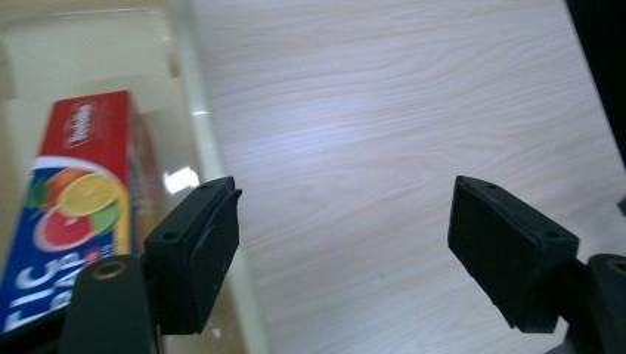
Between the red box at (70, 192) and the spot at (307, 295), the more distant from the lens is the spot at (307, 295).
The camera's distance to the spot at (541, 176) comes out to 398 millimetres.
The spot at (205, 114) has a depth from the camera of 306 millimetres.
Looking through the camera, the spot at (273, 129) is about 321 millimetres away.
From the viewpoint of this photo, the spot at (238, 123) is 313 millimetres away.
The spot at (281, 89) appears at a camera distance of 329 millimetres.
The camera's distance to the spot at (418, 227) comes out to 346 millimetres.
